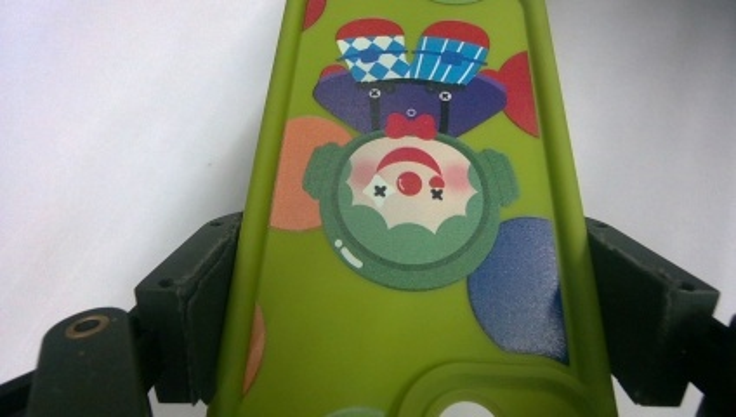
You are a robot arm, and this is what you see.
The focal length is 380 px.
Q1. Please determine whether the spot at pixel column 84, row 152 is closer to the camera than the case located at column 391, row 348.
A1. No

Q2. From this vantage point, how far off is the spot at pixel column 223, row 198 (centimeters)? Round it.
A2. 17 centimeters

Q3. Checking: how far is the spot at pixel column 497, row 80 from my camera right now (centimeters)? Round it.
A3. 9 centimeters

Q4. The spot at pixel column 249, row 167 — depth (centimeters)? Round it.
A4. 18 centimeters

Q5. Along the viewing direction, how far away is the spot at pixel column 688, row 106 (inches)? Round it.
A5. 8 inches

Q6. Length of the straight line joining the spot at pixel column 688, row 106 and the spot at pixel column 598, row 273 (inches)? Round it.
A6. 7 inches

